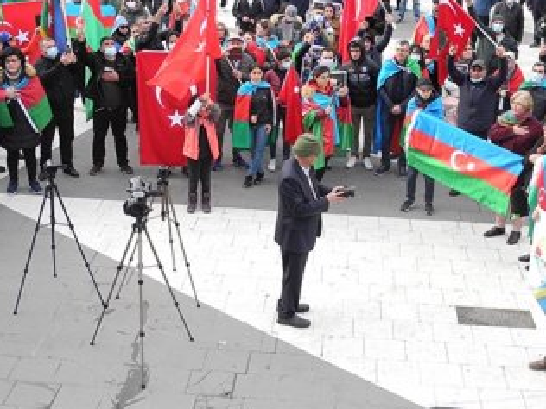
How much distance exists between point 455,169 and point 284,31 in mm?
5039

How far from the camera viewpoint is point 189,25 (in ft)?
37.4

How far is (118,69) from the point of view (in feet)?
41.7

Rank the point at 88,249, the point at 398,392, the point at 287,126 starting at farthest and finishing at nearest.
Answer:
the point at 287,126 > the point at 88,249 > the point at 398,392

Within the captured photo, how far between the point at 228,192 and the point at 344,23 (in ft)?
10.00

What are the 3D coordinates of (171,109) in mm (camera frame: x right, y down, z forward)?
(-1278, -1207, 12344)

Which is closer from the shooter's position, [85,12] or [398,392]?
[398,392]

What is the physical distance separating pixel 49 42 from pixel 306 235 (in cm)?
524

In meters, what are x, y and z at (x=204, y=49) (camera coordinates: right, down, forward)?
(-0.80, -1.83, 11.44)

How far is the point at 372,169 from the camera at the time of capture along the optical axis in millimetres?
13636

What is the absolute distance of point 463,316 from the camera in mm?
9800

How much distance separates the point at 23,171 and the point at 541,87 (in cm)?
701

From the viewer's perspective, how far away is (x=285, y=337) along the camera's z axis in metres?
9.37

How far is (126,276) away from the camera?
10.5 m

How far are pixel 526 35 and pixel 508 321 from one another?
12.6 m

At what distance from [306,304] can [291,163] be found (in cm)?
166

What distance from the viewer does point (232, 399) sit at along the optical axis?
841cm

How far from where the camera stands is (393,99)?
12.7 metres

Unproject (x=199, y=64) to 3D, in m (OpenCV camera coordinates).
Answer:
(-0.86, -1.66, 11.48)

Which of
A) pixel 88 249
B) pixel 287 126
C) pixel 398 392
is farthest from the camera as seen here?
pixel 287 126

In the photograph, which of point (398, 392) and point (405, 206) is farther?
point (405, 206)

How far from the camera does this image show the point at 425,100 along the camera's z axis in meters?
11.8

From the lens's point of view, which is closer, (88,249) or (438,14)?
(88,249)
